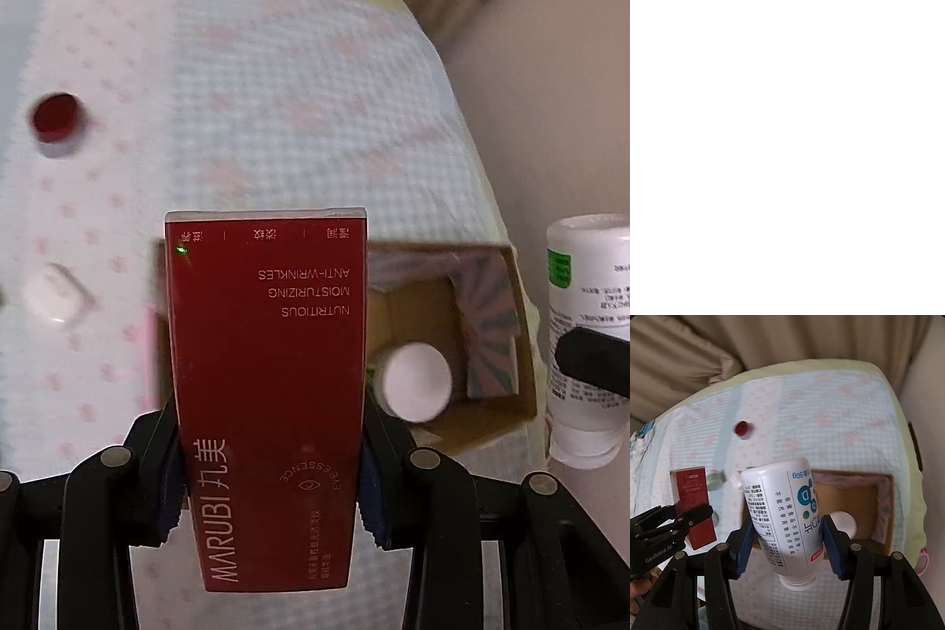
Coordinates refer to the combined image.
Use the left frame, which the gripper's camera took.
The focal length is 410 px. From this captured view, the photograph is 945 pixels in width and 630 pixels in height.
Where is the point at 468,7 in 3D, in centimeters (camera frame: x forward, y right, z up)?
(58.2, 32.0, 58.0)

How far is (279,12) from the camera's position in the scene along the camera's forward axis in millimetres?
440

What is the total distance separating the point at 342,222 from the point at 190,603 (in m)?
0.370

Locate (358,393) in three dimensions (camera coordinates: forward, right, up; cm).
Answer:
(9.0, 1.0, -1.8)

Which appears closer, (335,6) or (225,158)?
(225,158)

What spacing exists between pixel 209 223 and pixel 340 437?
0.056 m

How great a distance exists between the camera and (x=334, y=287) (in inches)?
3.33

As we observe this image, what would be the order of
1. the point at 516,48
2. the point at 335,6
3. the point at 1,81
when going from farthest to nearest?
1. the point at 516,48
2. the point at 335,6
3. the point at 1,81

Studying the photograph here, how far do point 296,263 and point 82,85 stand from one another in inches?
16.64

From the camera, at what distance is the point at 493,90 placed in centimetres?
64.7

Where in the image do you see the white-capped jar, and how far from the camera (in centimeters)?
(413,381), 34.7 centimeters

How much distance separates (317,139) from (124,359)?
12.10 inches

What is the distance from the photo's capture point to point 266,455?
90 mm

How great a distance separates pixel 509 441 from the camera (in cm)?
44.5

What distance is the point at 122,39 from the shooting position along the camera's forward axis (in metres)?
0.359

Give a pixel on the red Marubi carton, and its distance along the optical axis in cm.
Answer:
(268, 391), 8.7 cm

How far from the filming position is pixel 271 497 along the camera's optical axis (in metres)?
0.093

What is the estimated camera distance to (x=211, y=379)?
8.5 cm

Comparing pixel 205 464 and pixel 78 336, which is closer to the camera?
pixel 205 464
